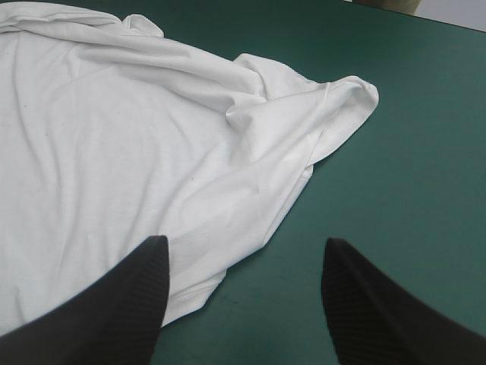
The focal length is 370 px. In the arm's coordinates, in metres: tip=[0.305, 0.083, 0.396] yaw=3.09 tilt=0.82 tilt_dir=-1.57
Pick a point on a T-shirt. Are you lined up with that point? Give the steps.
T-shirt: at (137, 134)
Spot straight below the gripper: (255, 325)
Gap right in the image ≈ -0.156 m
Gap up in the image ≈ 0.228 m
Image right, in the arm's axes = (cos(yaw), sin(yaw)) = (cos(3.09), sin(3.09)) = (-0.999, 0.052)
Image up, in the arm's axes = (-sin(yaw), cos(yaw)) = (-0.052, -0.999)
Move = gap right × image right + gap up × image up = -0.156 × (-0.999, 0.052) + 0.228 × (-0.052, -0.999) = (0.144, -0.236) m
New position = tip + move = (0.305, 0.083) + (0.144, -0.236) = (0.449, -0.153) m
Length of the move = √(0.144² + (-0.236)²) = 0.276 m
Lined up (within 0.02 m)? 0.276 ≥ 0.02, so no
